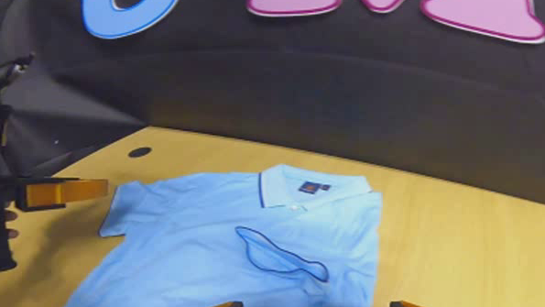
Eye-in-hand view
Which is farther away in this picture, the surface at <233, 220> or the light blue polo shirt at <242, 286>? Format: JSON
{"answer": "surface at <233, 220>"}
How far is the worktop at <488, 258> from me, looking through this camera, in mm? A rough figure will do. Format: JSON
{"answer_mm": 297}
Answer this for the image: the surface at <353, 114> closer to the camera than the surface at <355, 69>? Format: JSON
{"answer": false}
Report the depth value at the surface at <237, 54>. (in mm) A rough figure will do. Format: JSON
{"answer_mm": 474}
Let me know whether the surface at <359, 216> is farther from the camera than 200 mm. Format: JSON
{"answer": true}
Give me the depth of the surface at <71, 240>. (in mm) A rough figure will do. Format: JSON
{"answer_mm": 363}
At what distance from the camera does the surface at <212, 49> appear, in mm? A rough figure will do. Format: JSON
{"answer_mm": 485}
